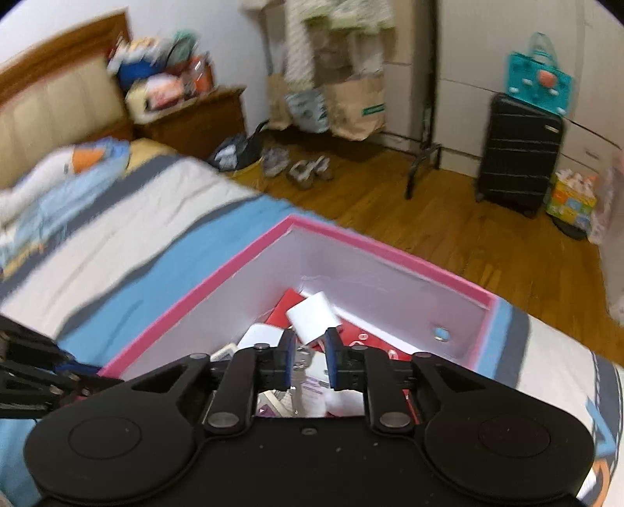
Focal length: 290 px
Input: I need to know which is nearer the camera, the surface at <390, 307> or the surface at <311, 169>.
Output: surface at <390, 307>
Input: Is the distance from the camera to the surface at <269, 50> smaller than the distance from the camera to the surface at <473, 241>?
Output: nope
Input: distance from camera to the surface at <451, 183> in metres? Digits only.
Output: 1.299
Input: What's the 3D distance the surface at <269, 50> to the surface at <225, 266> in metres? Digits only.
Output: 1.698
Input: What's the distance to the surface at <419, 260> from the camera position in metres? Digits only.
Output: 0.222
